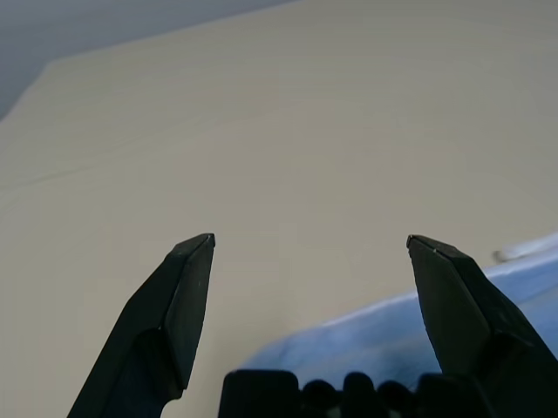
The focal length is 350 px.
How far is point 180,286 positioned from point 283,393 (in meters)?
0.04

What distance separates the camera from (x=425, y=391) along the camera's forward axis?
60mm

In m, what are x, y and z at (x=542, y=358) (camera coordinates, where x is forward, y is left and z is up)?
(0.067, -0.051, -0.028)

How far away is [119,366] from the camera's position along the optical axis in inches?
2.56

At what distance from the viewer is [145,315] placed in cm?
7.6

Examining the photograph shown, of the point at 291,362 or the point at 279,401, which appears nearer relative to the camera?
the point at 279,401

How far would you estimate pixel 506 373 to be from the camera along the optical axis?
0.07m

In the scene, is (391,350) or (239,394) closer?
(239,394)

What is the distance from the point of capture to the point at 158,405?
0.260 ft

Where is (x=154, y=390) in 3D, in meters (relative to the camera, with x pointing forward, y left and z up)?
(0.078, 0.029, -0.041)

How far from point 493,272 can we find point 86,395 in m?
0.22

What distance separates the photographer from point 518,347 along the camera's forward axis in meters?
0.07

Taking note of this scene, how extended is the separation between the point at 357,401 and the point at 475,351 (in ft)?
0.12

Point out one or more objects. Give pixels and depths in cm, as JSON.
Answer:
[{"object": "towel", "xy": [391, 334], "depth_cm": 18.9}]

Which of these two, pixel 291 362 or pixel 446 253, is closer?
pixel 446 253

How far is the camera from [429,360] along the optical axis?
0.18 metres

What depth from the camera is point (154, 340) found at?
0.07 meters

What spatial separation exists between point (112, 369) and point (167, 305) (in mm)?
18
